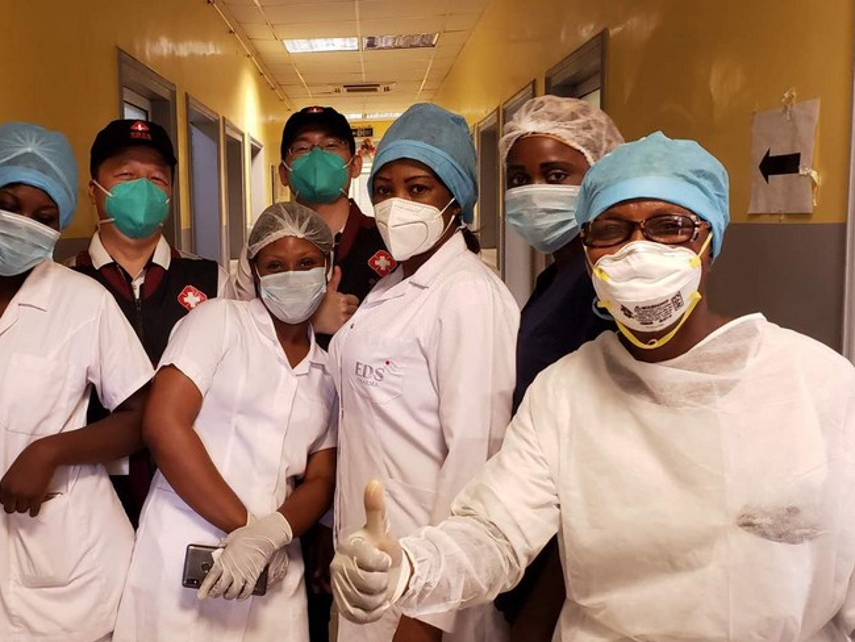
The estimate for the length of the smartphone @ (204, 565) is 0.14 m.
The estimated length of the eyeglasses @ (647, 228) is 0.16 m.
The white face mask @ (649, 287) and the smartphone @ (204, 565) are 0.89 m apart.
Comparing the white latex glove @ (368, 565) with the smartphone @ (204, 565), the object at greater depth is the smartphone.
